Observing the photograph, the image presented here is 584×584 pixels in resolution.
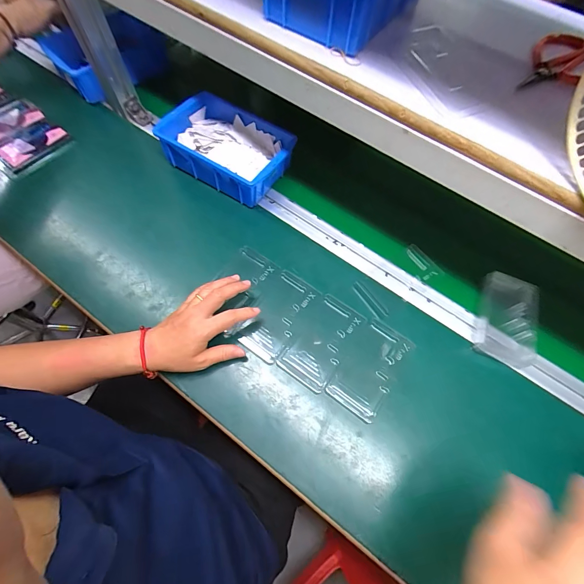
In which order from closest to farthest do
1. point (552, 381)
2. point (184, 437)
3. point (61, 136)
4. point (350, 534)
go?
point (350, 534) → point (552, 381) → point (184, 437) → point (61, 136)

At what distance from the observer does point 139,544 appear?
0.687 feet

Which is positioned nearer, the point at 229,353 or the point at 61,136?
the point at 229,353

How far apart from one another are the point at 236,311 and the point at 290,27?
0.329m

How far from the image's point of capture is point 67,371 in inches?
14.64

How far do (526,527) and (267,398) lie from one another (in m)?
0.275

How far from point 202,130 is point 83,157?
8.71 inches

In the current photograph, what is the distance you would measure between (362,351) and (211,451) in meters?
0.288

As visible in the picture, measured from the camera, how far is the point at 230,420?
1.319 feet

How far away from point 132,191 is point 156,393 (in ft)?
1.122

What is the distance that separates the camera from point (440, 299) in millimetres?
481

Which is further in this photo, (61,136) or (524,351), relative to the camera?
(61,136)

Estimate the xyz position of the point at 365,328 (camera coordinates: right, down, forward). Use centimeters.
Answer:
(10.4, 5.1, 44.7)

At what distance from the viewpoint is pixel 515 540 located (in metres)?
0.249

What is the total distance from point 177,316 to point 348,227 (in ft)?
1.085

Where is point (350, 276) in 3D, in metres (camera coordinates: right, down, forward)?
(0.090, -0.023, 0.483)

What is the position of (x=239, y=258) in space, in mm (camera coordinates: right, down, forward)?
(-81, -52, 485)

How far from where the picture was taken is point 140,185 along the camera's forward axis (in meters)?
0.548

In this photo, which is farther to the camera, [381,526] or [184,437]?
[184,437]

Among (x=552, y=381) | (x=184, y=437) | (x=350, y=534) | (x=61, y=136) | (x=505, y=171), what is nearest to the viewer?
(x=505, y=171)

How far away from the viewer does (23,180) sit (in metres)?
0.539

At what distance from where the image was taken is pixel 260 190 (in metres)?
0.519

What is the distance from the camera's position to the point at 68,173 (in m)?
0.552
